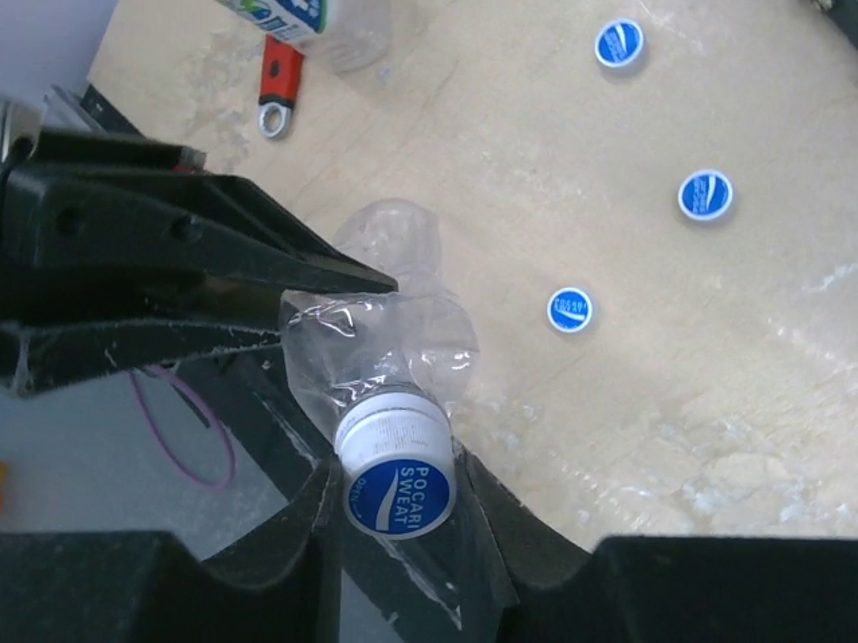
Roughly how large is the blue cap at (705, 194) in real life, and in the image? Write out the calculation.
True span ≈ 3.0 cm
Opposite edges: (705, 170), (705, 221)
Span in the image = 221 − 170 = 51 px
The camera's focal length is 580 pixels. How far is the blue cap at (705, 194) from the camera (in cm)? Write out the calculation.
Distance from the camera = focal length × true span / span in the image = 580 × 3.0 / 51 = 34.1 cm
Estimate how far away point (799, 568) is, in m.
0.032
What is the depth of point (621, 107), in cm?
37.1
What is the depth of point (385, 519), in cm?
13.6
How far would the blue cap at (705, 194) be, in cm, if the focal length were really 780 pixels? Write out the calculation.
Distance from the camera = focal length × true span / span in the image = 780 × 3.0 / 51 = 45.9 cm
